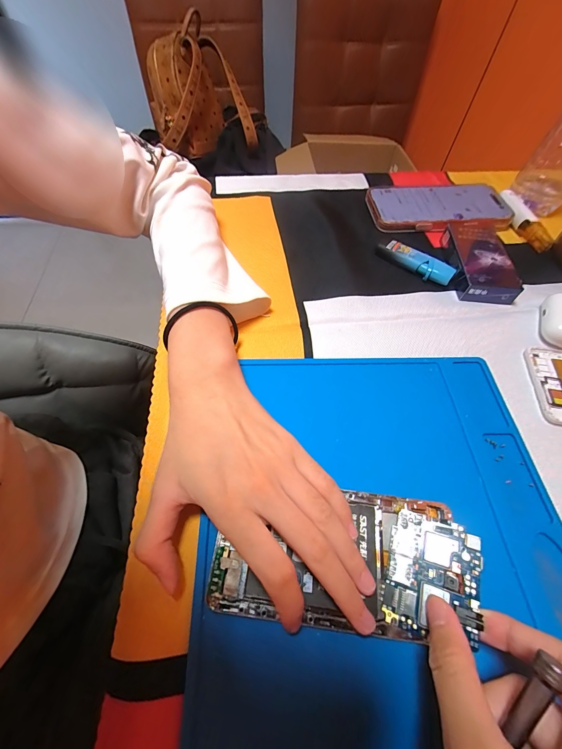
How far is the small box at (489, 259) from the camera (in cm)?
30.6
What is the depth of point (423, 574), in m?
0.160
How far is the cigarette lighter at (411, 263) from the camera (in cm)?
31.2
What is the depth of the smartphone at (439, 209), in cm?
36.5
